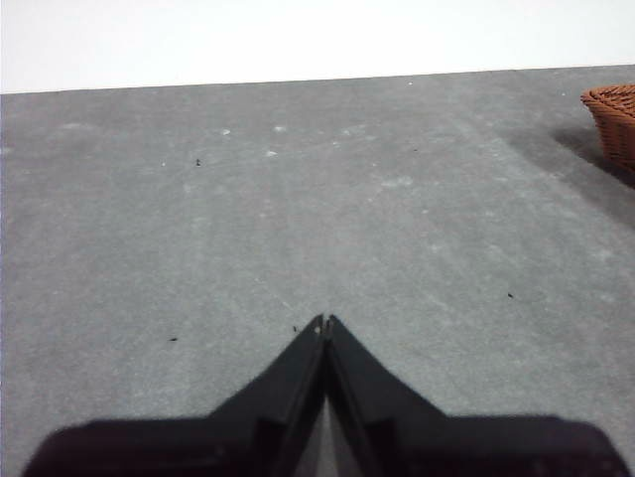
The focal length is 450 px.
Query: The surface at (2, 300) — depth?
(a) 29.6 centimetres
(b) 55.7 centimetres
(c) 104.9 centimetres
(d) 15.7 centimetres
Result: a
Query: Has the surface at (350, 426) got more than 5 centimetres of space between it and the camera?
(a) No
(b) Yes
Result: b
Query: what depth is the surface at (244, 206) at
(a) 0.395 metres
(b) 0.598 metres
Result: a
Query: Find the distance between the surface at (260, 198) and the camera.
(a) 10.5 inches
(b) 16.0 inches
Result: b
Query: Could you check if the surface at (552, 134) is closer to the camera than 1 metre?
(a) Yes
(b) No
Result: a
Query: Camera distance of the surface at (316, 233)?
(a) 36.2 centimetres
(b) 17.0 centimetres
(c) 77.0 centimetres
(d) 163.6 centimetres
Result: a
